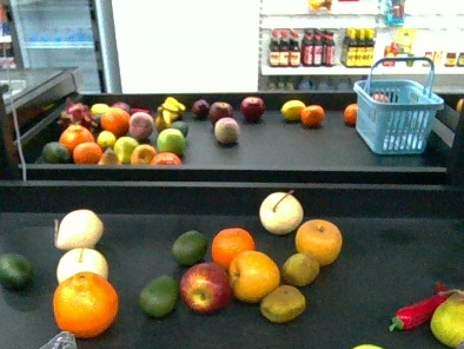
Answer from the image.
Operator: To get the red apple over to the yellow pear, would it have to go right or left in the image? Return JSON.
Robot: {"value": "right"}
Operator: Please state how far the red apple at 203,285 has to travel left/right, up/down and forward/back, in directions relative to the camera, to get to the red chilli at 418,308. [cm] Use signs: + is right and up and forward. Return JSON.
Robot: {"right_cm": 33.3, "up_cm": -3.5, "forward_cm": -0.3}
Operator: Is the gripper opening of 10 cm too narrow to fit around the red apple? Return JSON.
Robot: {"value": false}
